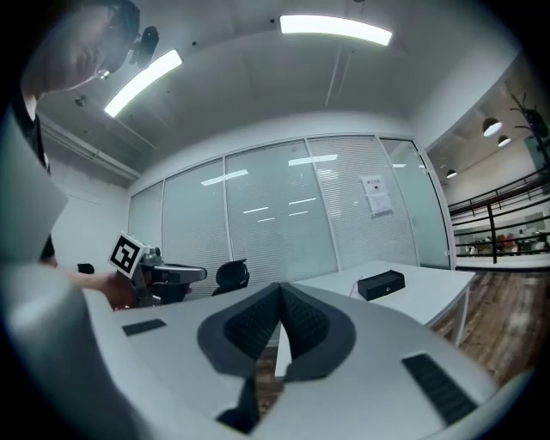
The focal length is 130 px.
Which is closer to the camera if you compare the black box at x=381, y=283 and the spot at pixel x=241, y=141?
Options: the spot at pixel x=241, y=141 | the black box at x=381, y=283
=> the black box at x=381, y=283
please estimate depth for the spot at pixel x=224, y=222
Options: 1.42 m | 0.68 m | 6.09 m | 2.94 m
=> 1.42 m
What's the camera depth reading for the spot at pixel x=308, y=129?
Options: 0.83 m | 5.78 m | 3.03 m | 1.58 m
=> 1.58 m
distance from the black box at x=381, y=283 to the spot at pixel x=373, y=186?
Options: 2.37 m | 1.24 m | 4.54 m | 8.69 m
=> 1.24 m
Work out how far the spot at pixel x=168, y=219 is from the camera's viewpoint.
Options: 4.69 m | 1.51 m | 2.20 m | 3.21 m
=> 1.51 m
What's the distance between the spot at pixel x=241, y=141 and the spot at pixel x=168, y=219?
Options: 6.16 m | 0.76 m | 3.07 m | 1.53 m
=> 1.53 m
